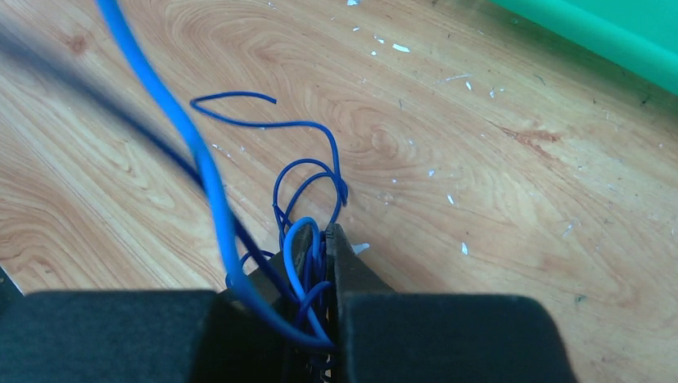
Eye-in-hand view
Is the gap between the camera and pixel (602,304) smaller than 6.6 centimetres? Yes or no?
no
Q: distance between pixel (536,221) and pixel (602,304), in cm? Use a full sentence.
The straight-line distance between pixel (536,221) and pixel (602,304) is 3.6 centimetres.
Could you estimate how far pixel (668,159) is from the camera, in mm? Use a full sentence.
Pixel (668,159) has a depth from the camera of 138 millimetres.
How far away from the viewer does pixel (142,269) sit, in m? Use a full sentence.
The camera sees pixel (142,269) at a depth of 0.167 metres.
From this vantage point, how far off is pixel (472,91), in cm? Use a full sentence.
The estimated depth of pixel (472,91) from the camera is 16.0 centimetres.
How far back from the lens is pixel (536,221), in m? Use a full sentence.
The distance from the camera to pixel (536,221) is 0.141 metres.
